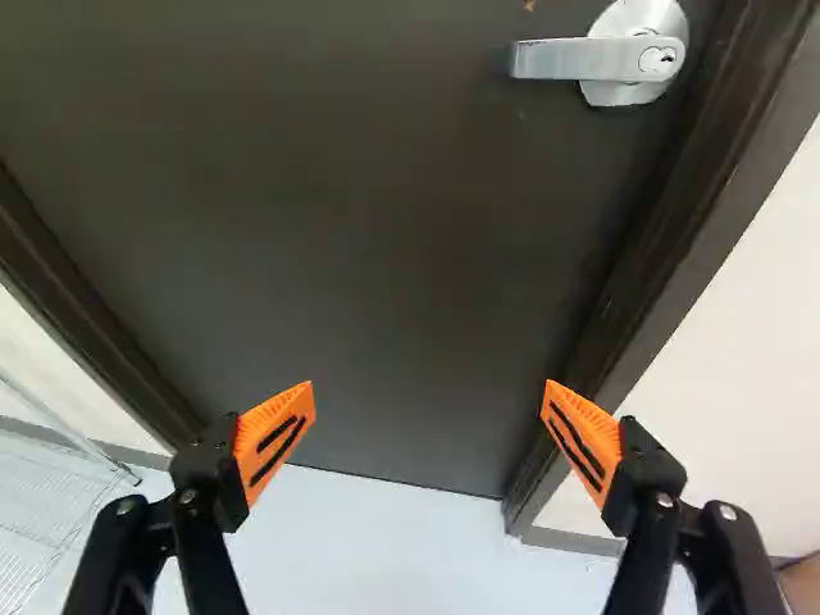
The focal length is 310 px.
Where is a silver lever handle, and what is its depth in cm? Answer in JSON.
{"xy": [650, 57], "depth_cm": 22.6}
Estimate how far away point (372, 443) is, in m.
0.72
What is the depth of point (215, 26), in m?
0.28
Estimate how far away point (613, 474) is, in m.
0.12
